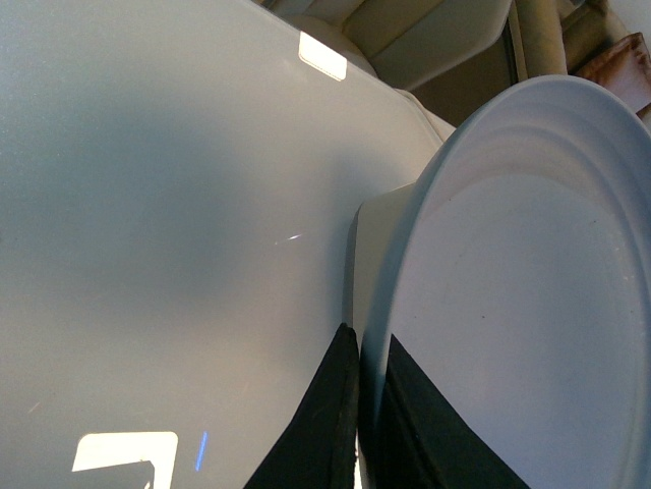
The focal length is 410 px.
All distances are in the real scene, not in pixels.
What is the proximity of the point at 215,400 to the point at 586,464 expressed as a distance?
299 millimetres

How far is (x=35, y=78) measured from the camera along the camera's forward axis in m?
0.34

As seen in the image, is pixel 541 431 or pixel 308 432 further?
pixel 541 431

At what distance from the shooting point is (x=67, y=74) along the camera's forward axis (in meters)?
0.35

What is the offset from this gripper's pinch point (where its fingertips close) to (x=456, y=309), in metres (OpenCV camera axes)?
(0.033, -0.003, 0.027)

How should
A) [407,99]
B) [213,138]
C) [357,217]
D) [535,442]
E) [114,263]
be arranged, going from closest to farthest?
[535,442]
[114,263]
[213,138]
[357,217]
[407,99]

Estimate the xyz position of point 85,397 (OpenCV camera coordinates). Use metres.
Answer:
(-0.185, 0.114, 0.311)

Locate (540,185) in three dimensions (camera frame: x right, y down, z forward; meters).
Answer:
(0.083, -0.025, 0.155)

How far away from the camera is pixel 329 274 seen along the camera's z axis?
1.588 feet

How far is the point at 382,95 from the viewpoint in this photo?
62.9cm

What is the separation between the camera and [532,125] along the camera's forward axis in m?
0.14

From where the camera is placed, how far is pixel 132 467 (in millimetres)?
320

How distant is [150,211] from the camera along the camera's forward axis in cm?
37.4

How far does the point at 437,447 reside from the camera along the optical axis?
0.06 meters

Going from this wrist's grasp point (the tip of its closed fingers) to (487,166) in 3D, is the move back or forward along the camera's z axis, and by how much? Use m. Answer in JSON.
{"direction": "forward", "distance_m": 0.035}

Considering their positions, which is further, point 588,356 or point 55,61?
point 55,61

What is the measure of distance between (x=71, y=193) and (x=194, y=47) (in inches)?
8.47

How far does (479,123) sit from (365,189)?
44.2 centimetres

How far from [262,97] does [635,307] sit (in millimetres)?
425

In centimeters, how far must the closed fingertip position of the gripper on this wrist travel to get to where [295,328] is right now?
34.8

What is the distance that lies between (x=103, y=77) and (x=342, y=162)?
11.28 inches

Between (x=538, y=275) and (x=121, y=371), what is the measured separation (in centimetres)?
31.7

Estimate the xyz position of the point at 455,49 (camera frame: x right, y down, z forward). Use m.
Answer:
(0.303, -0.465, 0.935)

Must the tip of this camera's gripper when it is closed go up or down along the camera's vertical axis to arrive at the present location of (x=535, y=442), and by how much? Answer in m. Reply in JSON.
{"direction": "down", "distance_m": 0.049}

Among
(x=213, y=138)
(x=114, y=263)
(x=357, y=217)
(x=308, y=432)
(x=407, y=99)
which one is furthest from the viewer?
(x=407, y=99)

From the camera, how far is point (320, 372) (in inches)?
3.09

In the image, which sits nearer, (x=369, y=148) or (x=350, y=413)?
(x=350, y=413)
